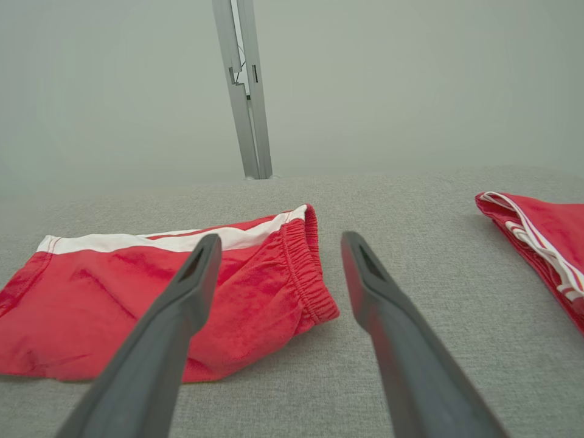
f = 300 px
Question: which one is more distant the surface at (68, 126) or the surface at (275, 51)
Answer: the surface at (68, 126)

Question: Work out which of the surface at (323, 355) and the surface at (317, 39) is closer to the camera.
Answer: the surface at (323, 355)

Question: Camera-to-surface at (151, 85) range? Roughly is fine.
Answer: 677 mm

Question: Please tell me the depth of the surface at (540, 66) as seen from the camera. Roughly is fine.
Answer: 620 mm

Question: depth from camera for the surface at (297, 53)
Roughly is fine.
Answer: 630 mm

